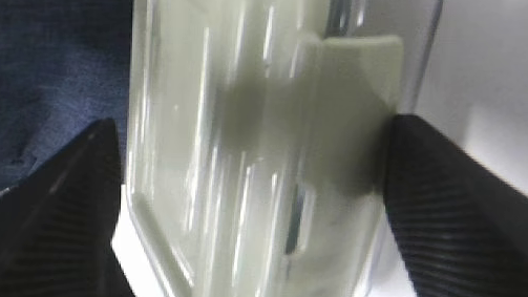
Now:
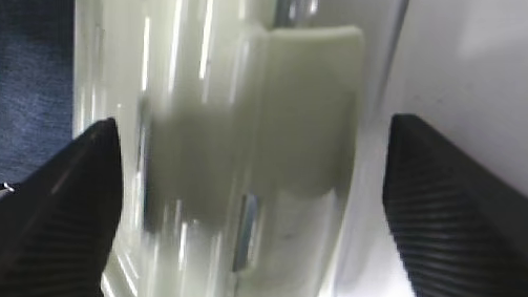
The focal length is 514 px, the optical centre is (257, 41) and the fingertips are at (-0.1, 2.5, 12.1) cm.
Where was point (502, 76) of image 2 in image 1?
[523, 79]
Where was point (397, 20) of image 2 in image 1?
[430, 29]
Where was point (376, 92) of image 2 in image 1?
[411, 96]
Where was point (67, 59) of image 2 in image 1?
[120, 66]
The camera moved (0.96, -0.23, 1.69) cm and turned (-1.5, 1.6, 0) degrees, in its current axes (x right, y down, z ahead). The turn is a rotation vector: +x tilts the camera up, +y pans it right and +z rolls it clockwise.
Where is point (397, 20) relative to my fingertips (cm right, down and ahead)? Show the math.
In image 1: (430, 29)
Lens distortion: small
With the camera's turn undone = (430, 29) rotated by (1.5, -1.6, 0) degrees = (414, 16)
Disparity in x = 414 - 397 = 17 px
Pixels from centre = 414 - 257 = 157 px
Depth = (focal length * move right - pixels from centre * move ahead) / disparity = (514 * 0.96 - 157 * 1.69) / 17 = (493.44 - 265.33) / 17 = 228.11 / 17 = 13.4 cm
Right of the camera = (x - centre x) * depth / focal length = (397 - 257) * 13.4 / 514 = 3.6 cm
Down from the camera = (y - centre y) * depth / focal length = (20 - 41) * 13.4 / 514 = -0.5 cm
From the fingertips = (right, down, depth) - fingertips = (3.6, -0.5, 13.4) - (-0.1, 2.5, 12.1) = (3.7, -3.0, 1.3) cm
Is that point where the fingertips would close? no
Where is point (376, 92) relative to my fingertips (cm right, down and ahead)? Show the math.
In image 1: (411, 96)
Lens distortion: small
With the camera's turn undone = (411, 96) rotated by (1.5, -1.6, 0) degrees = (395, 82)
Disparity in x = 395 - 376 = 19 px
Pixels from centre = 395 - 257 = 138 px
Depth = (focal length * move right - pixels from centre * move ahead) / disparity = (514 * 0.96 - 138 * 1.69) / 19 = (493.44 - 233.22) / 19 = 260.22 / 19 = 13.7 cm
Right of the camera = (x - centre x) * depth / focal length = (376 - 257) * 13.7 / 514 = 3.2 cm
Down from the camera = (y - centre y) * depth / focal length = (92 - 41) * 13.7 / 514 = 1.4 cm
From the fingertips = (right, down, depth) - fingertips = (3.2, 1.4, 13.7) - (-0.1, 2.5, 12.1) = (3.3, -1.1, 1.6) cm
Is that point where the fingertips would close? no
